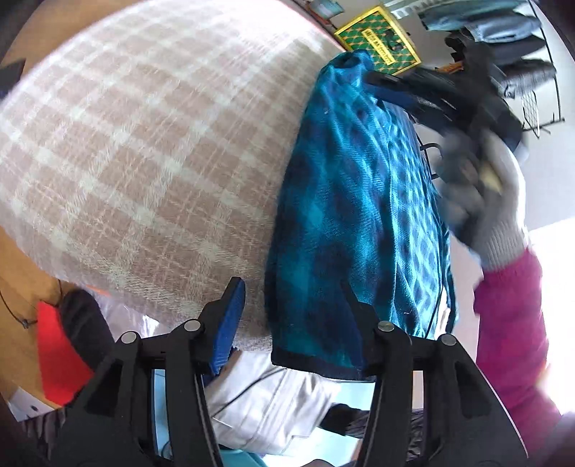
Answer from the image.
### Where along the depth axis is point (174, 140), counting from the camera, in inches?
approx. 5.5 in

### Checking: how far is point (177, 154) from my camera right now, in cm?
approx. 13.9 cm

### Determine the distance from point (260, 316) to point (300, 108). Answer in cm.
approx. 22.5 cm

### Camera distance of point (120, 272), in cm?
approx. 10.3 cm

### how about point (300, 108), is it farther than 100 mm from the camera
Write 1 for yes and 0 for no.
1

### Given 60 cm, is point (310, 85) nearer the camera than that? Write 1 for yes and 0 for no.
1

